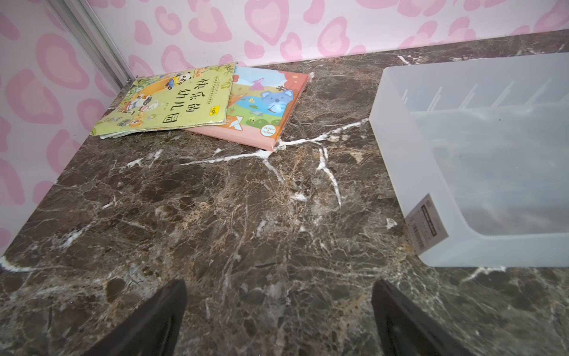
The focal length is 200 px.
Question: Depth-wise, which is further back, point (129, 145) or point (448, 74)?
Answer: Point (129, 145).

Question: Depth-wise, which is further back, point (184, 240) or point (406, 12)?
Answer: Point (406, 12).

Question: What's the depth of point (245, 48) in this frame?
Answer: About 35.9cm.

